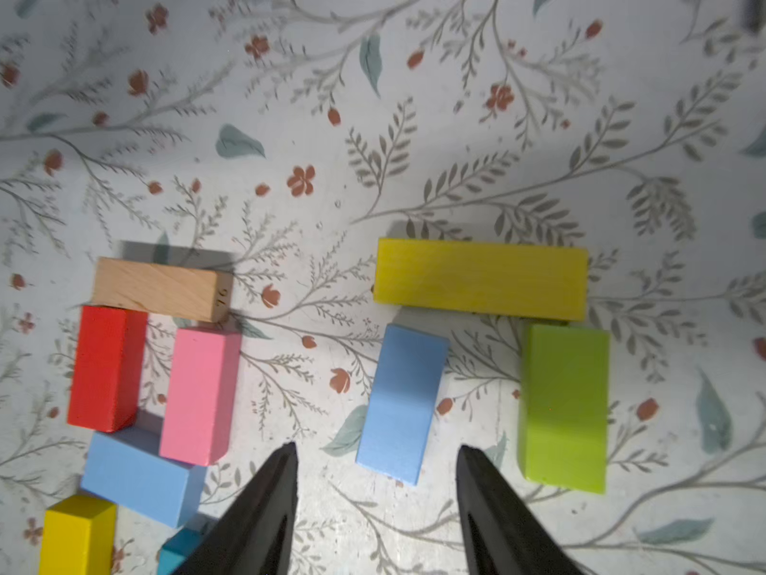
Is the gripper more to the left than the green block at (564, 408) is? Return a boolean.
true
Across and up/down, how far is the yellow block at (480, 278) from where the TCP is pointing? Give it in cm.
right by 4.2 centimeters, then up by 2.6 centimeters
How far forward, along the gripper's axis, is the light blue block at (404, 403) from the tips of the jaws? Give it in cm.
4.3 centimeters
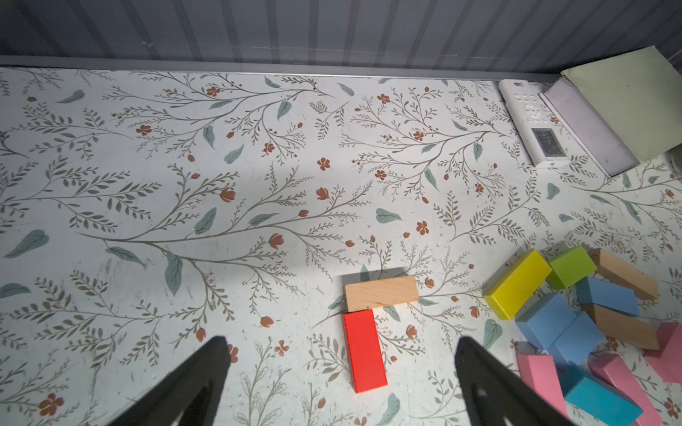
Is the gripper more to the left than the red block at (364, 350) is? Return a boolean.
true
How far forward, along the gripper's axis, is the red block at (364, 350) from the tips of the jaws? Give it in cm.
7.8 centimeters
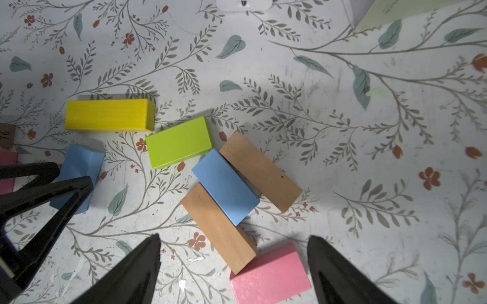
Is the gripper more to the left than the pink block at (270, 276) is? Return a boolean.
true
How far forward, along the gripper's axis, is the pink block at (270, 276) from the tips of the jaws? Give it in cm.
1.9 centimeters
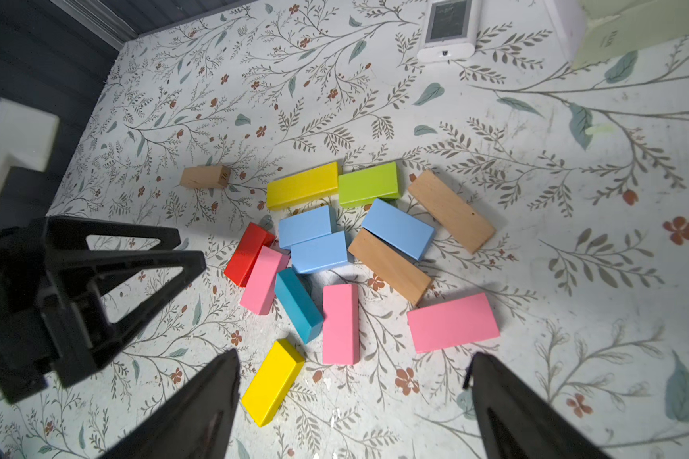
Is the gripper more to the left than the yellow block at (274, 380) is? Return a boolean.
false
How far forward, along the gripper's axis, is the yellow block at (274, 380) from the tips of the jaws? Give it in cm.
8.8 centimeters
